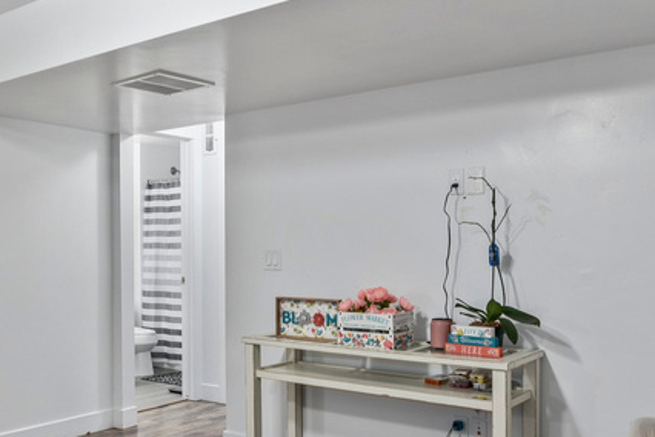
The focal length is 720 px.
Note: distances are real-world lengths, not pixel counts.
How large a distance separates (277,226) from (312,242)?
0.25 m

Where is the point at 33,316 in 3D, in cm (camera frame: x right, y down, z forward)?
(-185, 61, 433)

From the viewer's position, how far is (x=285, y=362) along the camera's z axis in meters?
3.94

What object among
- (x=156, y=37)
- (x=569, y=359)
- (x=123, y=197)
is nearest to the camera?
(x=156, y=37)

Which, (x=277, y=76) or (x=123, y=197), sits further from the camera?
(x=123, y=197)

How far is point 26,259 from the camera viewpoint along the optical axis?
431 centimetres

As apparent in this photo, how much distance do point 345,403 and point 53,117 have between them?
95.7 inches

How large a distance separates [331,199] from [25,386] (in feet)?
7.28

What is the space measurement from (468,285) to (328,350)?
2.41 feet

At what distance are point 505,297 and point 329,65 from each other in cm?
132

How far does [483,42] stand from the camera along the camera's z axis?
3.00 meters

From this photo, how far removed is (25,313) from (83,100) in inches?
55.7

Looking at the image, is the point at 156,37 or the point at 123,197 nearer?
the point at 156,37

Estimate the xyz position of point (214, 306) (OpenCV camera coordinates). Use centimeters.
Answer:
(-94, 73, 580)

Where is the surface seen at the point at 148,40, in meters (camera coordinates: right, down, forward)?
(-0.70, -0.68, 2.77)

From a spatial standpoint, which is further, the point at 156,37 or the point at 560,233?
the point at 560,233

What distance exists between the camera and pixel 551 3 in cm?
255

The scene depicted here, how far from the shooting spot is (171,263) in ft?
20.6

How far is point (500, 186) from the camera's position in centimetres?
347

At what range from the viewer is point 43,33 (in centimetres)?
318

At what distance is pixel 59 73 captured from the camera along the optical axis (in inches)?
127

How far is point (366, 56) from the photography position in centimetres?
312

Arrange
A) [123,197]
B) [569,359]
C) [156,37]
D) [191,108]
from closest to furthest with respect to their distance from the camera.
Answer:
[156,37]
[569,359]
[191,108]
[123,197]
